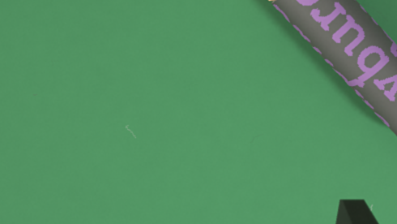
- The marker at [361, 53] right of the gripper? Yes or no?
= yes
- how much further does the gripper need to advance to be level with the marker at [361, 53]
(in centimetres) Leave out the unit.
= 6
